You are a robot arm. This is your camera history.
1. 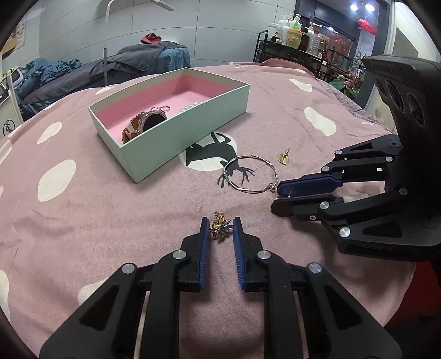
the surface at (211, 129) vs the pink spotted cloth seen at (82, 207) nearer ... The pink spotted cloth seen at (82, 207).
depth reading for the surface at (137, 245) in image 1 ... 4.3 inches.
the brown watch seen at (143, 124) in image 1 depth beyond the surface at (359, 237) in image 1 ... 4.1 inches.
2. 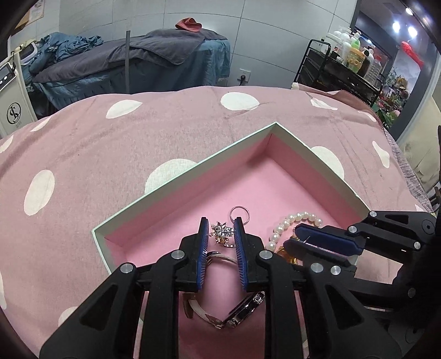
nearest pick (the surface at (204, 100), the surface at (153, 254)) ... The surface at (153, 254).
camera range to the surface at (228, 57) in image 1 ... 44.5 inches.
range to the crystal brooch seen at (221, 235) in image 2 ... 5.7 inches.
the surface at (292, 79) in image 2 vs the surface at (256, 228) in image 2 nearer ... The surface at (256, 228) in image 2.
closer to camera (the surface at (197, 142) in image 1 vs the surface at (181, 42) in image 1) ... The surface at (197, 142) in image 1.
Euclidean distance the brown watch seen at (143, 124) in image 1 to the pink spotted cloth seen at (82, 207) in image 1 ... 4.4 inches.
